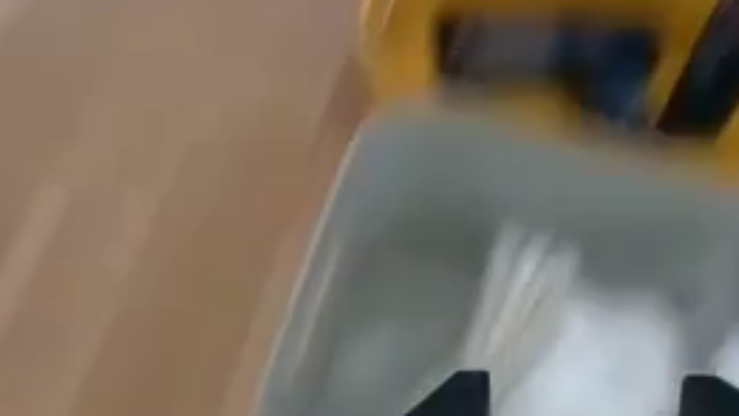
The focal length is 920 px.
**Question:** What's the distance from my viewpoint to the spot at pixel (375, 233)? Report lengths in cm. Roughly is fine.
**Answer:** 35 cm

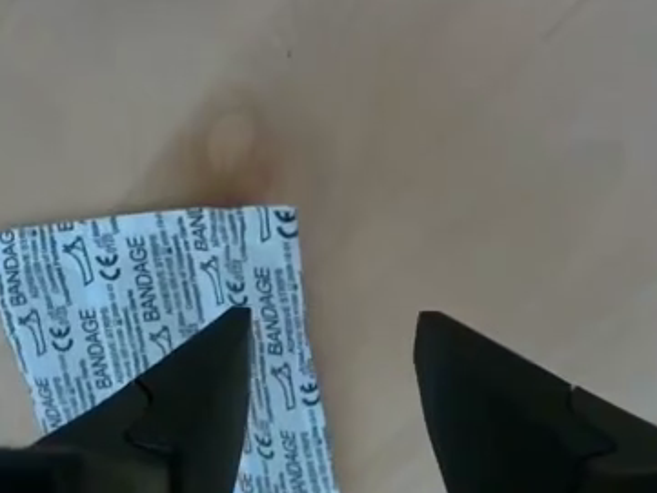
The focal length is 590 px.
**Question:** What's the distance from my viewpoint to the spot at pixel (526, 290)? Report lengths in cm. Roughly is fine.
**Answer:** 15 cm

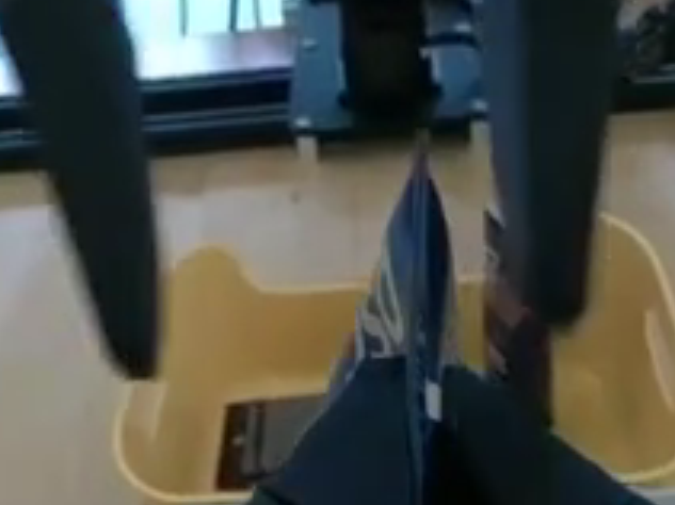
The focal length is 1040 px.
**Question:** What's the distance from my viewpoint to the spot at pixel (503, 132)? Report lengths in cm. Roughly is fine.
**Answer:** 11 cm

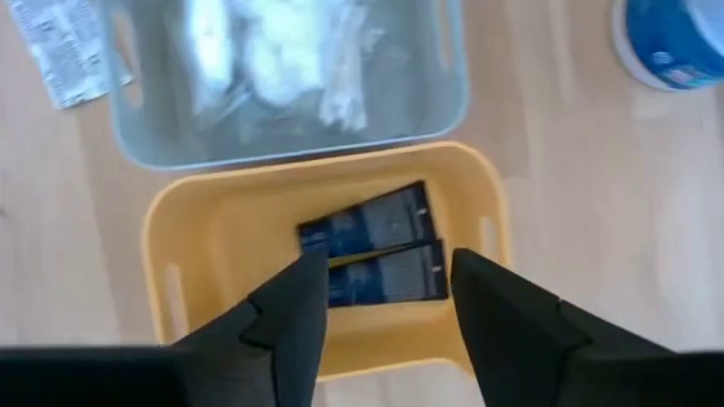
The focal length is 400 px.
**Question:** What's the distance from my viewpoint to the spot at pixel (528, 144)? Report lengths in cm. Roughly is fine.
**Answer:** 32 cm

